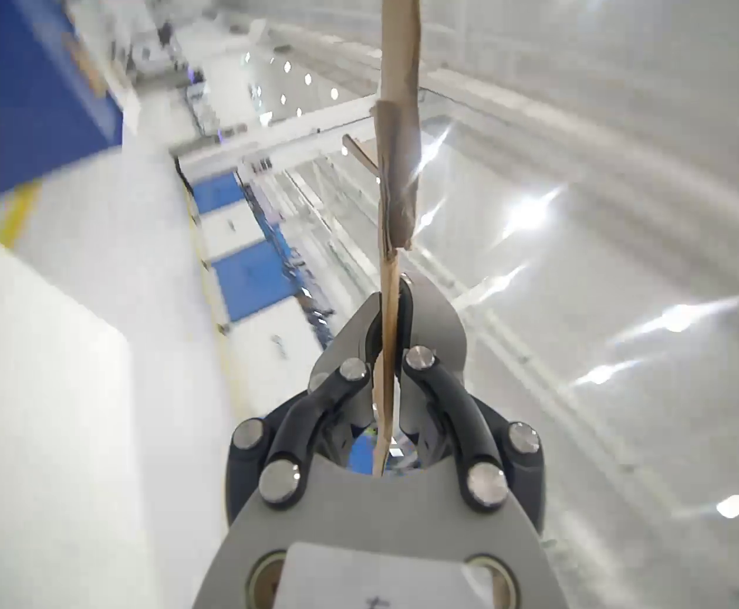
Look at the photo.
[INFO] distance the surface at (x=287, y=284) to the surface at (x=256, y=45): 492.9 centimetres
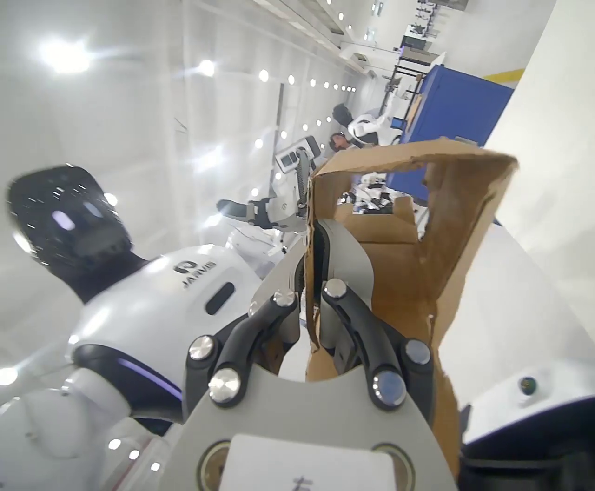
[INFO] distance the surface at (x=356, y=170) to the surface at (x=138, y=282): 38.6 centimetres
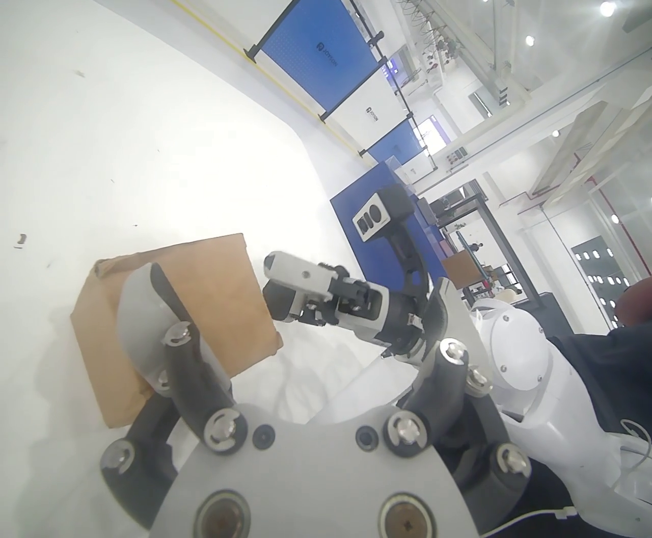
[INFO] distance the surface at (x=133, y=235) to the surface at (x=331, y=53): 363.5 centimetres
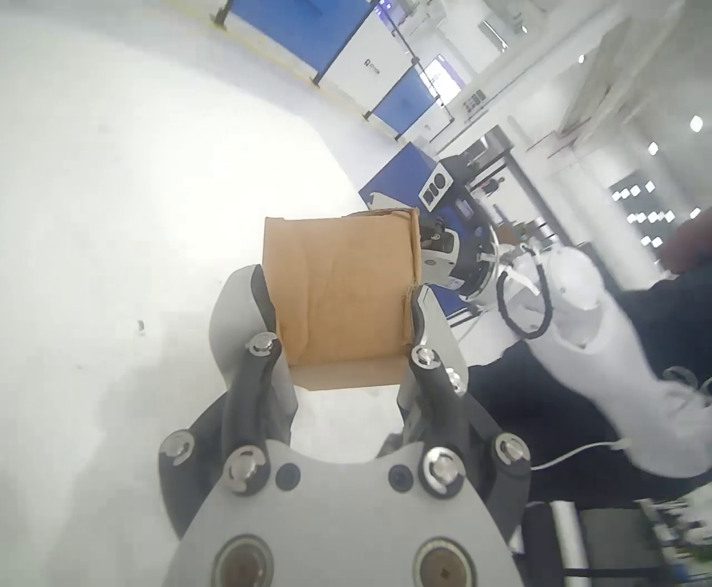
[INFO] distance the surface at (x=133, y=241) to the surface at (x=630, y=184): 838.1 centimetres
